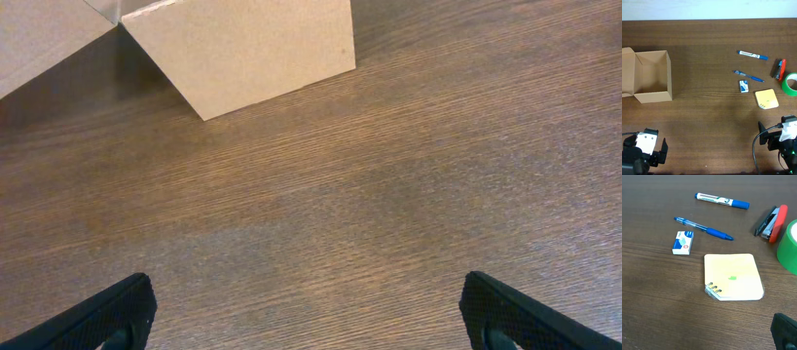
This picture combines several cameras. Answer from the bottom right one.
The in-plane displacement between the gripper axis and the marker at (722,201) amounts to 6.1 cm right and 4.3 cm up.
The straight-line distance between the gripper tips and the notepad at (734,277) is 15.6 cm.
